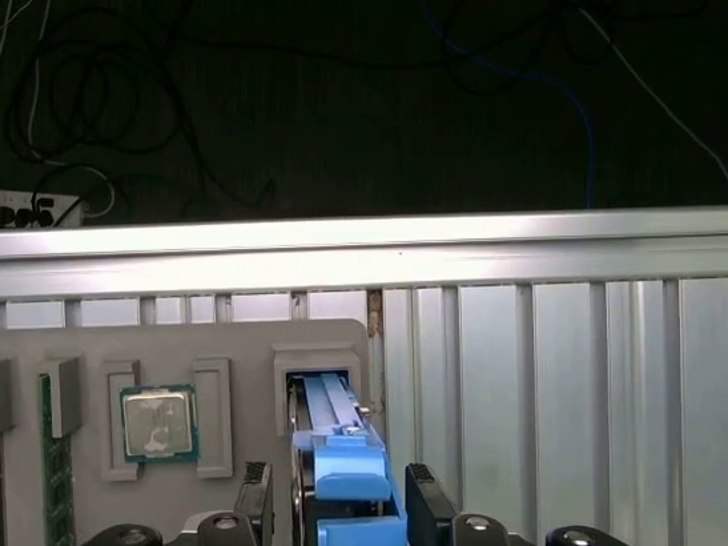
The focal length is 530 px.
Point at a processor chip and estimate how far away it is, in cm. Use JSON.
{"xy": [160, 424], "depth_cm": 25.8}
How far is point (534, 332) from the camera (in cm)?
27.9
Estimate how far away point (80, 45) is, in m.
1.10
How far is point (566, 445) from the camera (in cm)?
28.1
